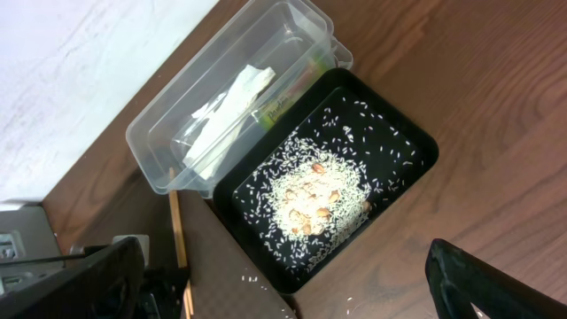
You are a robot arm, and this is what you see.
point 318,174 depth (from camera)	16.2 inches
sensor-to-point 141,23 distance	19.3 inches
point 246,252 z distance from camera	16.5 inches
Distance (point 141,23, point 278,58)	9.7 inches
